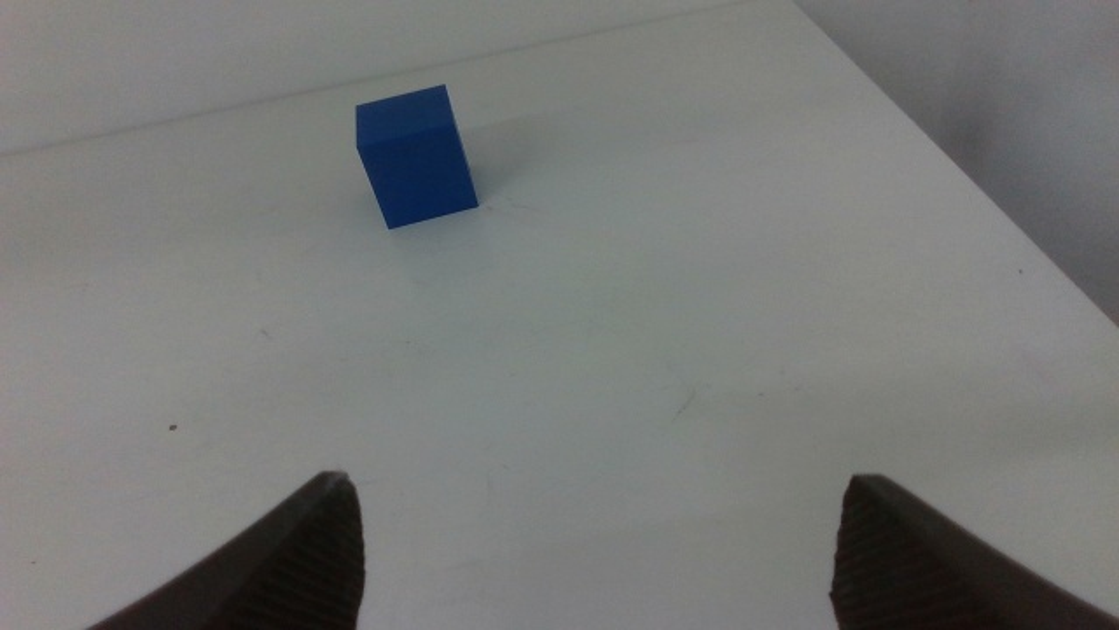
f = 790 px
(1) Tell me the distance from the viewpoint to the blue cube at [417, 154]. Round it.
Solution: Approximately 41 cm.
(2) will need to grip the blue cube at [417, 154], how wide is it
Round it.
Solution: 5 cm
